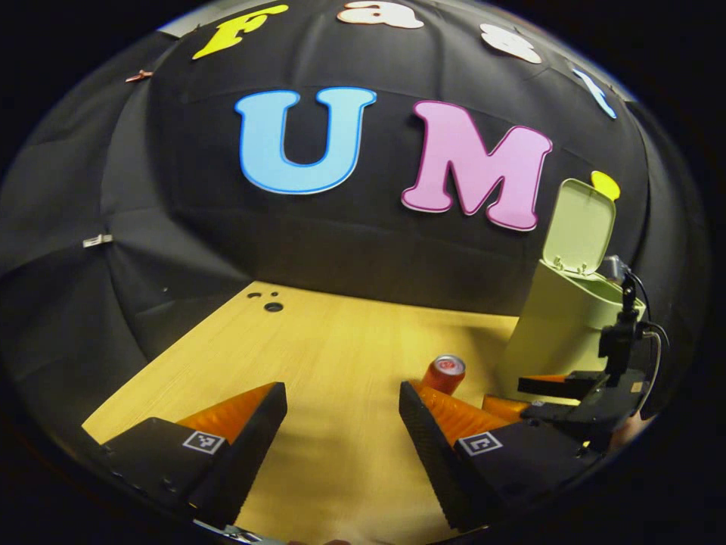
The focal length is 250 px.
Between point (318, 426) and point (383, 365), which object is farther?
point (383, 365)

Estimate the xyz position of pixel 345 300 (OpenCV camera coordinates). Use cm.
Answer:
(-5.1, 9.5, 73.0)

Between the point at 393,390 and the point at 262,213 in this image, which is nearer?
the point at 393,390

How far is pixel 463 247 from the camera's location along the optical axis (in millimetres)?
566

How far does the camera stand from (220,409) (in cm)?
9.4

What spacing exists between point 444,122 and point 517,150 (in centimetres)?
19.1

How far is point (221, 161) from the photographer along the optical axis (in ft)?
1.583

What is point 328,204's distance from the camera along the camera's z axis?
1.800 ft

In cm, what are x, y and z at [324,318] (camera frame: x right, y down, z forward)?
(-10.1, 13.6, 61.8)

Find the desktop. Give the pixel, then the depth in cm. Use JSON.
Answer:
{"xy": [326, 356], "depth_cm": 47.4}

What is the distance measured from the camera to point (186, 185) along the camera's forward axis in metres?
0.512

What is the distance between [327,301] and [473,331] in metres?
0.441

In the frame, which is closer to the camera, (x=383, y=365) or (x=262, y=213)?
(x=383, y=365)

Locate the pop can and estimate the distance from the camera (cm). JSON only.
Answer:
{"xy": [446, 372], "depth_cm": 31.8}

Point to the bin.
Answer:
(556,333)

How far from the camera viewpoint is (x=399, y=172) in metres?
0.497

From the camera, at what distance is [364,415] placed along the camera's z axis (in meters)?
0.335

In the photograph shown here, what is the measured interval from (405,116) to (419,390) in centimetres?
56.3

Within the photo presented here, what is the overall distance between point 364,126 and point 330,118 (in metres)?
0.081

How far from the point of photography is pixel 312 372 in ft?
1.383
